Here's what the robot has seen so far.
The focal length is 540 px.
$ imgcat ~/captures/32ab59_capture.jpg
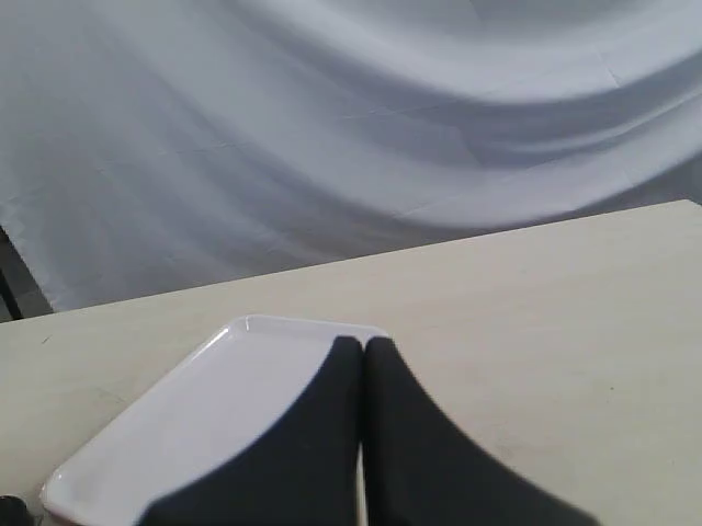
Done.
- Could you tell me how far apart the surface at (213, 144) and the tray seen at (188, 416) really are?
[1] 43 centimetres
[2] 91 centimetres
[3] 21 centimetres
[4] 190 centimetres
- [1]
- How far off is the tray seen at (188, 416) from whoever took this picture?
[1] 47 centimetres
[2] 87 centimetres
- [1]
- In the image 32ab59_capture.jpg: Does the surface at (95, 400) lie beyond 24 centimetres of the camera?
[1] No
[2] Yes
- [2]
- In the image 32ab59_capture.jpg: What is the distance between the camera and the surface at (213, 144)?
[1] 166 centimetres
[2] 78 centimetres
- [2]
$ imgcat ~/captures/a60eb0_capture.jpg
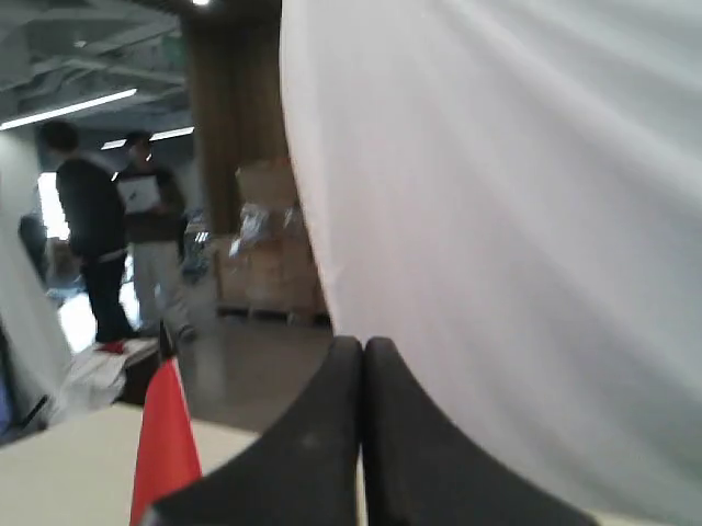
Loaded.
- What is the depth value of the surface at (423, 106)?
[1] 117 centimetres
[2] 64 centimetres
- [2]
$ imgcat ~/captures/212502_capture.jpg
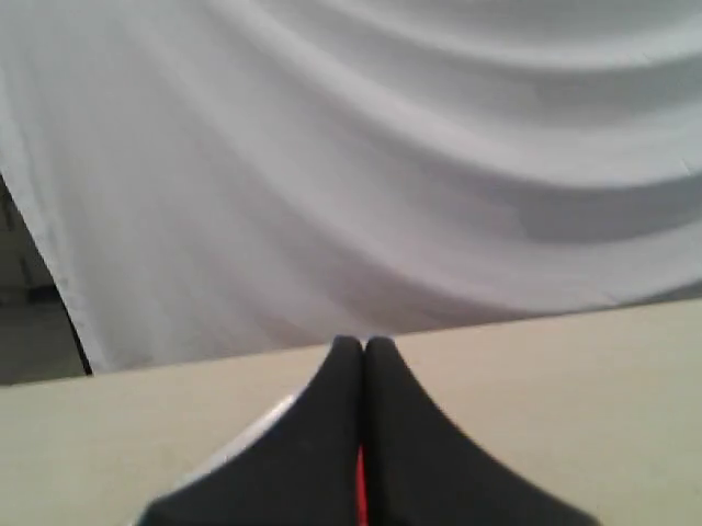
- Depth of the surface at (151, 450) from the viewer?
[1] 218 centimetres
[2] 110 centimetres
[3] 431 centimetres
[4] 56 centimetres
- [4]
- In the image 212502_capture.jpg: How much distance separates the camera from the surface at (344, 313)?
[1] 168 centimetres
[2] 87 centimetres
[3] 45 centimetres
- [2]
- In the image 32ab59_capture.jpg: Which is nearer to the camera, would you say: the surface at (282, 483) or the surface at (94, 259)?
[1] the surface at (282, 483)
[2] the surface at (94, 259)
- [1]
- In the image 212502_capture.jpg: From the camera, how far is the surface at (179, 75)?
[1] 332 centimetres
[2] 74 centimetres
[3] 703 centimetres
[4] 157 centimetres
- [2]
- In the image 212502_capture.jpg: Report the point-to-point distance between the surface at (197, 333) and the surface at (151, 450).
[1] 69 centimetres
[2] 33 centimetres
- [2]
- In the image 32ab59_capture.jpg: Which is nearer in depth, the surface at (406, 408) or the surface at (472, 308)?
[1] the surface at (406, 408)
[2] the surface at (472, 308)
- [1]
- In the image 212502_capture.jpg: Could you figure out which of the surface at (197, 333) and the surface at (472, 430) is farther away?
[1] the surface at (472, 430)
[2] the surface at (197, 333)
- [2]
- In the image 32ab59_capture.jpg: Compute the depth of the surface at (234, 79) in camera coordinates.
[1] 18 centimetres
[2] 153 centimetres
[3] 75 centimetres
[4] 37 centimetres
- [3]
